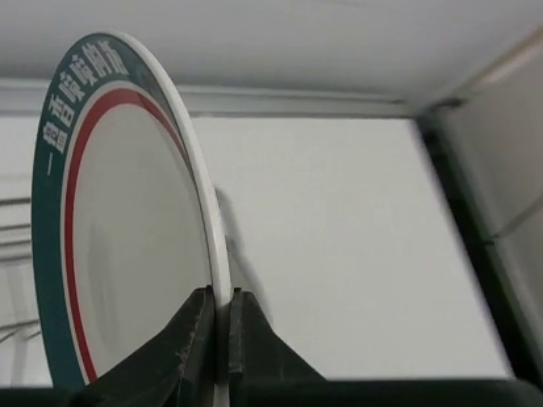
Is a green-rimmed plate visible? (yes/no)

yes

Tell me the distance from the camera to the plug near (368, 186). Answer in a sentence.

I can't answer that: there isn't a plug in the photo.

